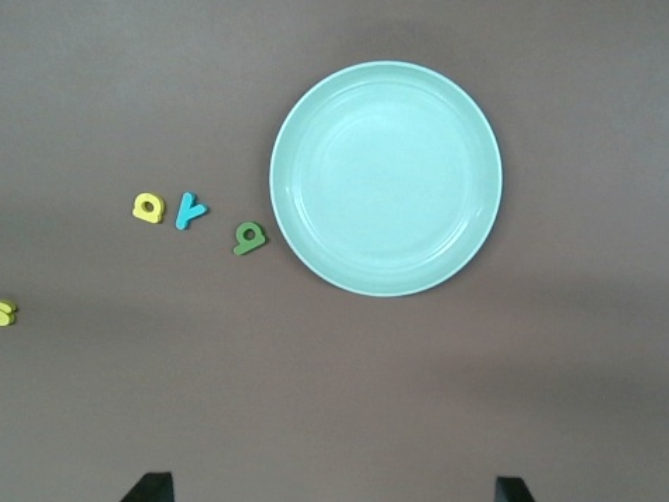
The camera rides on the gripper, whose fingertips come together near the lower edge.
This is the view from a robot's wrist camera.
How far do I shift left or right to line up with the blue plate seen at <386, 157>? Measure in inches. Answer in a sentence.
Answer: The left-right offset of the blue plate seen at <386, 157> with respect to the end effector is 0.9 inches right.
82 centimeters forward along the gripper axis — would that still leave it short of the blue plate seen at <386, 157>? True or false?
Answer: false
